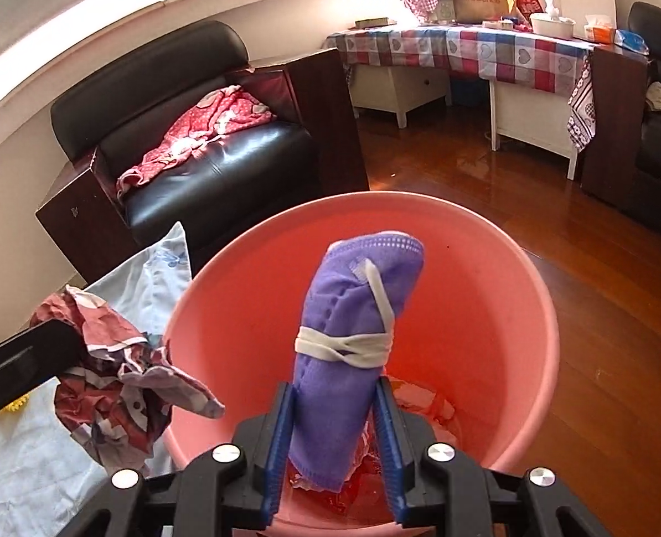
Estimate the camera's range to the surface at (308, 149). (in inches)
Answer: 37 in
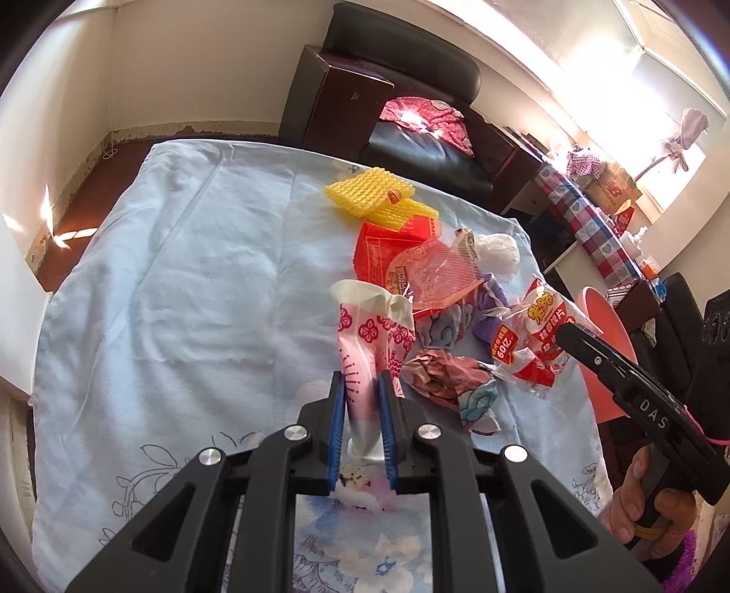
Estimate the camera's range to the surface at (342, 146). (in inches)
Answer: 28 in
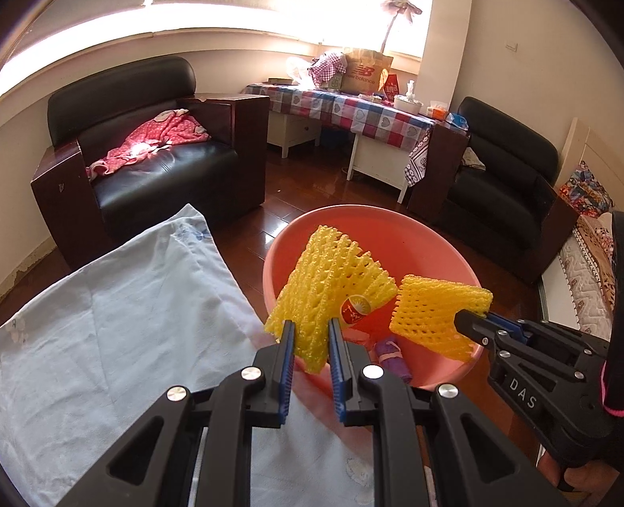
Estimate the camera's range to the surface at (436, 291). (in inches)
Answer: 7 in
